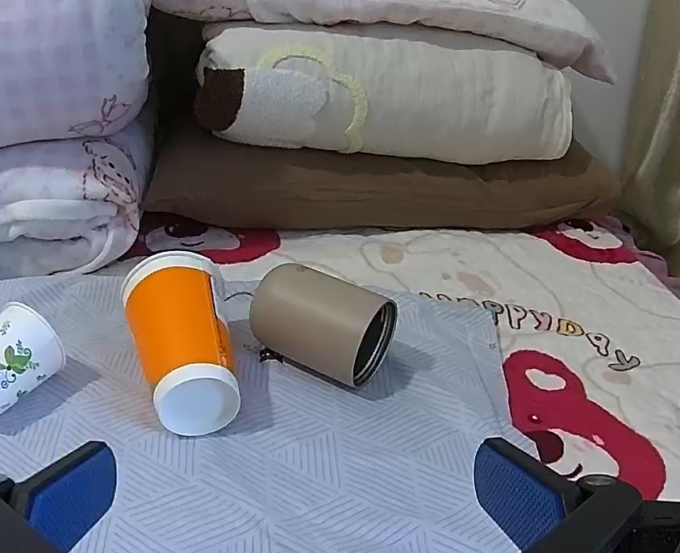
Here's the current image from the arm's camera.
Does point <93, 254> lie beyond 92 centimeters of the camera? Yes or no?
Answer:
No
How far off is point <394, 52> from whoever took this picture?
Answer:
Approximately 68.6 centimeters
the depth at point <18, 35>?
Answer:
Approximately 46.7 centimeters
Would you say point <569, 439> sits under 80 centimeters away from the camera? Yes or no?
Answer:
Yes
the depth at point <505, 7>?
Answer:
Approximately 69.2 centimeters
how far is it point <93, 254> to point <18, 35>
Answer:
Approximately 23.9 centimeters
